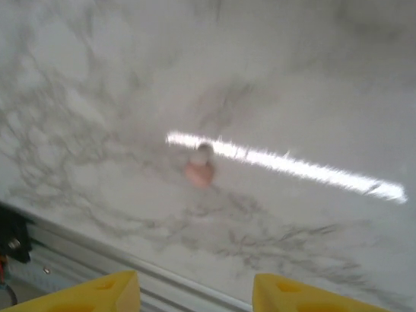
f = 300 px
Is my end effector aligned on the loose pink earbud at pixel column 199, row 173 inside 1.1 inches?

Yep

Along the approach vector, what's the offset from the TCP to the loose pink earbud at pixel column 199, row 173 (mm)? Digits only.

109

